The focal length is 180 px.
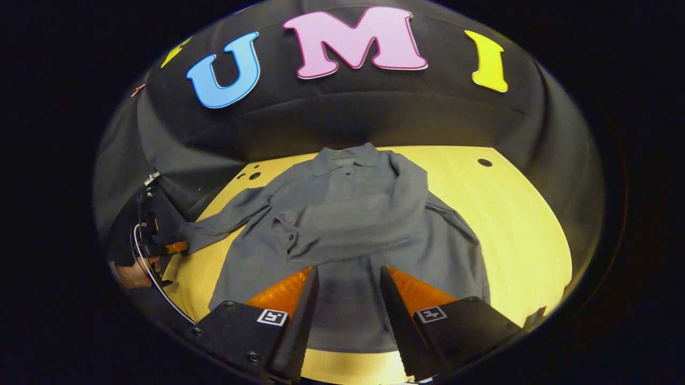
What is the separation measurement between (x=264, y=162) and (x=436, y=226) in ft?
2.42

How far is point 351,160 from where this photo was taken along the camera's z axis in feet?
1.81

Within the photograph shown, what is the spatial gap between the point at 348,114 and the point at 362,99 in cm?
7.5

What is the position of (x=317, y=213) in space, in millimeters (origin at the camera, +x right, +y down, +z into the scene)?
(-57, 42, 376)

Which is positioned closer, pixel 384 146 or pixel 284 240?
pixel 284 240

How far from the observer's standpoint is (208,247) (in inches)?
13.61

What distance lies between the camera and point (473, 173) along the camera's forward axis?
397 mm

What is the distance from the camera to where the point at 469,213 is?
299 millimetres

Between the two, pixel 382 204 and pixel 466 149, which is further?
pixel 466 149

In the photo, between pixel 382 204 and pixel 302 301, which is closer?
pixel 302 301

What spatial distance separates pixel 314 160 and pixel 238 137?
35.1 centimetres

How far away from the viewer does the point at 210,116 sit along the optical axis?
0.45 metres

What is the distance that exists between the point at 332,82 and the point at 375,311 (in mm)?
594

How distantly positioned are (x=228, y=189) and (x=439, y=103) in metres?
0.86

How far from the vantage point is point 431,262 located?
0.24m

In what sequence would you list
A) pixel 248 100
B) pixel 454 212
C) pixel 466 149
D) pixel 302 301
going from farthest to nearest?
pixel 466 149 > pixel 248 100 > pixel 454 212 > pixel 302 301

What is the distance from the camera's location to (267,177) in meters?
0.60

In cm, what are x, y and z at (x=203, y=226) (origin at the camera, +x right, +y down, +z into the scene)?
(-43.6, 10.4, 39.5)

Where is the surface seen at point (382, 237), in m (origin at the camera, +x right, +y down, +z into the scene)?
(0.067, 0.078, 0.280)

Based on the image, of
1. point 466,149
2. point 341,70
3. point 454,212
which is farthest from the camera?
point 466,149

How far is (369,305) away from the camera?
20.3 cm

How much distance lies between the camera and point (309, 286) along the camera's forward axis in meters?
0.11

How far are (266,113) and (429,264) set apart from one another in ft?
2.11
